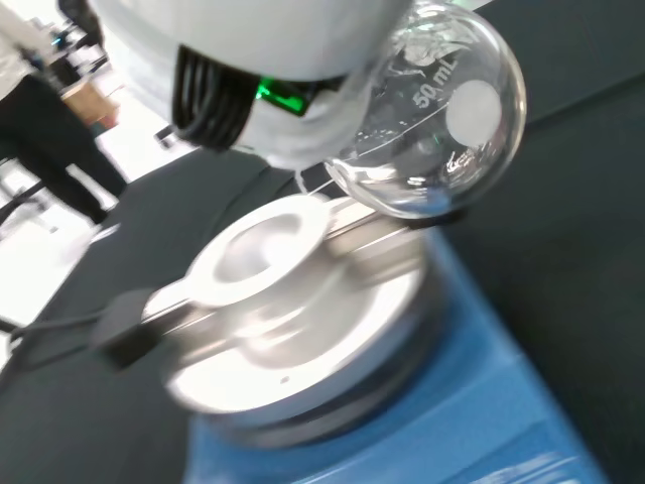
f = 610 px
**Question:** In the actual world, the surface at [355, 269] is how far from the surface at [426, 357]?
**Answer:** Straight line: 5 centimetres.

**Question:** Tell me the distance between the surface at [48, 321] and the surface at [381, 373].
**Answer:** I'd say 51 centimetres.

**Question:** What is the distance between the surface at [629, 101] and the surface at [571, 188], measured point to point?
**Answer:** They're about 10 centimetres apart.

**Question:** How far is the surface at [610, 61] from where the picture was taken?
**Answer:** The depth is 51 centimetres.

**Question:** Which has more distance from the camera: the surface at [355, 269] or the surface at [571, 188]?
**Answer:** I think the surface at [571, 188].

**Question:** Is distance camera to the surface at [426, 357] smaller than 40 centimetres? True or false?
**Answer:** True.

